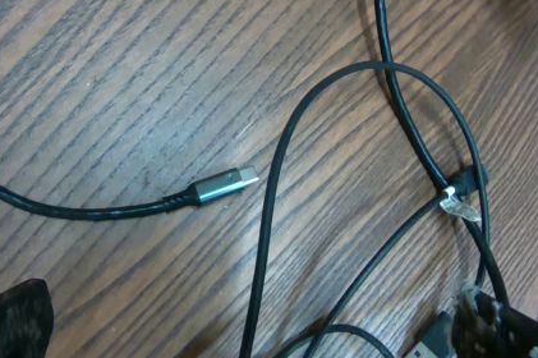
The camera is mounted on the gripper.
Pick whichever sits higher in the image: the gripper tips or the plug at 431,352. The gripper tips
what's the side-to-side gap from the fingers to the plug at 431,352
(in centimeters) 8.0cm to the right
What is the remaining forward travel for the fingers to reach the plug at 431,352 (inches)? About 2.4in
